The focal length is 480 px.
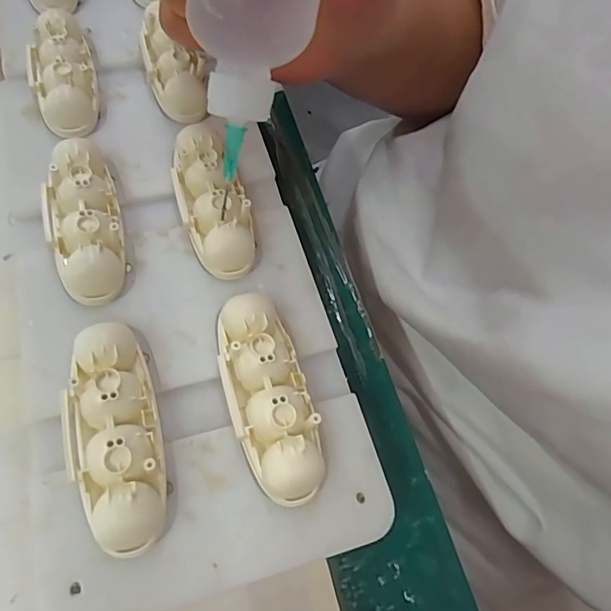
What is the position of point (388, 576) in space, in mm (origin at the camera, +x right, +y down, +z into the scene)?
(24, 84, 162)

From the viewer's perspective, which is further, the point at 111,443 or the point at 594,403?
the point at 594,403

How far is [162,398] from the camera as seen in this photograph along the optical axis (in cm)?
15.1

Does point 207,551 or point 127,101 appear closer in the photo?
point 207,551

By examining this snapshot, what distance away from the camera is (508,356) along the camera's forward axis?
0.184m

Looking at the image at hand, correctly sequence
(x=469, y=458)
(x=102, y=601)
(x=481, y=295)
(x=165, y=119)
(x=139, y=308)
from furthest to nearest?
(x=469, y=458) → (x=481, y=295) → (x=165, y=119) → (x=139, y=308) → (x=102, y=601)

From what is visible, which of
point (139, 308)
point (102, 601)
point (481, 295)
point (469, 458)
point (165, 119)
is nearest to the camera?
point (102, 601)

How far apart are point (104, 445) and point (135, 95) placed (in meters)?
0.145

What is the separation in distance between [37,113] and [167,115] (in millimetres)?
52

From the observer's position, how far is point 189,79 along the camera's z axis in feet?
0.605

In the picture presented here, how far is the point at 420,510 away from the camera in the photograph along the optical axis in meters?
0.171

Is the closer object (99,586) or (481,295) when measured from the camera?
(99,586)

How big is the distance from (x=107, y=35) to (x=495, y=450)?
0.875ft

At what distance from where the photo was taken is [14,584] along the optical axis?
0.450 ft

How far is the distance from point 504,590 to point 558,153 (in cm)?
26.6

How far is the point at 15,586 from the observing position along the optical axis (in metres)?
0.137

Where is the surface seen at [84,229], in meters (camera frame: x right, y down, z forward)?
(-0.073, -0.025, 0.148)

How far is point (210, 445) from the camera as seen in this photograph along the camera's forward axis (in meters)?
0.146

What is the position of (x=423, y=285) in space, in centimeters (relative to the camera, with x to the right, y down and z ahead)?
(5.4, -1.1, 23.7)

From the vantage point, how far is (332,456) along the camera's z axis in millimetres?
153

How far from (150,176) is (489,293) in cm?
14.7

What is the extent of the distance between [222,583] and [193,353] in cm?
6.4

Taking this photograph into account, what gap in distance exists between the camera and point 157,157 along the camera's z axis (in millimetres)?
180
